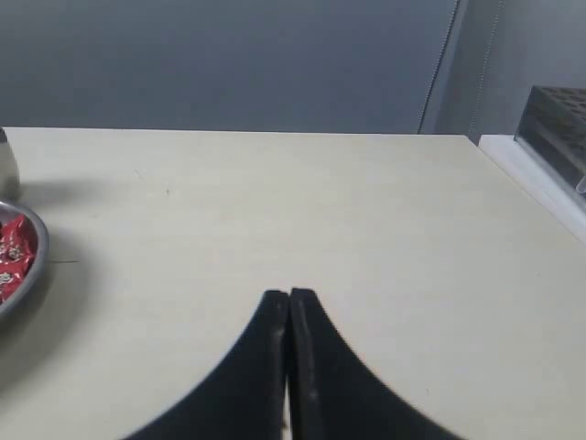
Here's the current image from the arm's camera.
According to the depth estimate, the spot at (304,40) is 34.0 inches from the camera.
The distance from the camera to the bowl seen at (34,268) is 13.6 inches.
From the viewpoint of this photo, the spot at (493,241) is 18.8 inches away.
